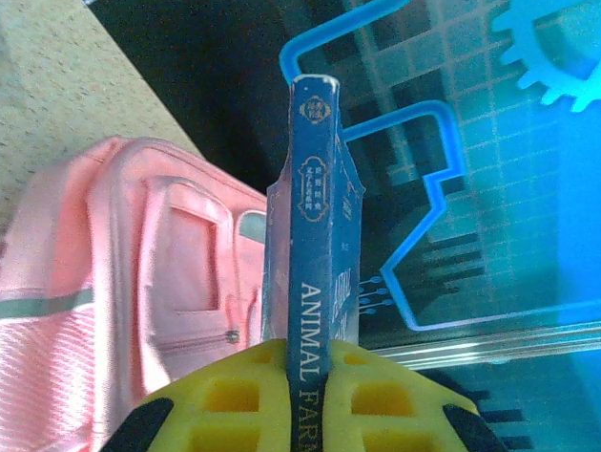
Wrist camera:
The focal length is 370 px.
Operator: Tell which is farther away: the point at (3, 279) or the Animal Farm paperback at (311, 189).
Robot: point at (3, 279)
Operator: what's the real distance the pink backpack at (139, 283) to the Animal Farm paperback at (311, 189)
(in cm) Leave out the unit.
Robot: 19.0
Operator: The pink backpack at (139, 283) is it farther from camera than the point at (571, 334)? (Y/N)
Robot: N
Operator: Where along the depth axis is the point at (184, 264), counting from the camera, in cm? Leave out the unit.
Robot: 27.6
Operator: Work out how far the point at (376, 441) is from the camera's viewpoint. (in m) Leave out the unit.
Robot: 0.056
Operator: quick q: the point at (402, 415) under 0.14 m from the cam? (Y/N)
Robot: Y
